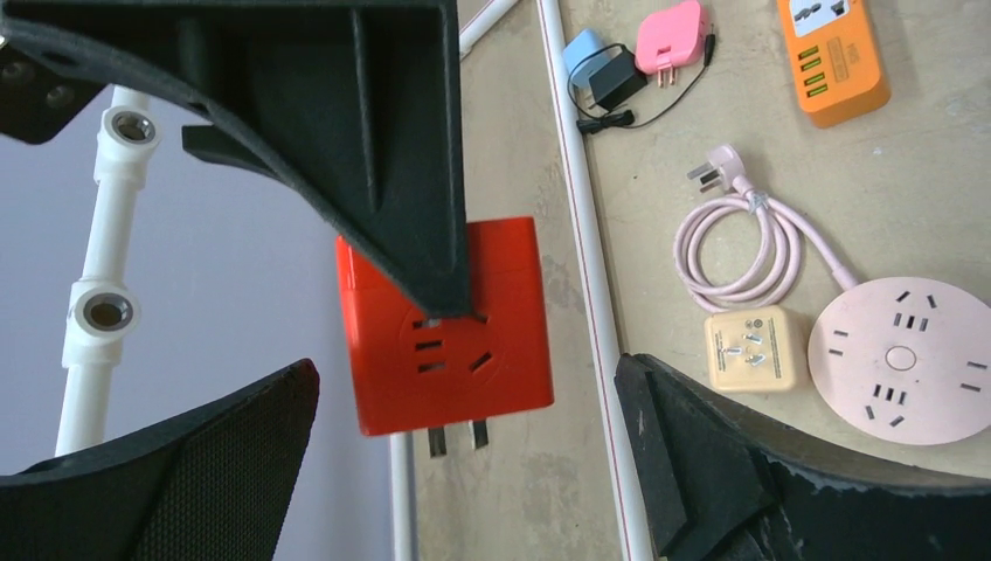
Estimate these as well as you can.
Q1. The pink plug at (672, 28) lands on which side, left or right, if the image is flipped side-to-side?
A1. left

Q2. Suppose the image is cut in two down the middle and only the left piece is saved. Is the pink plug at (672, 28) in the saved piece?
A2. no

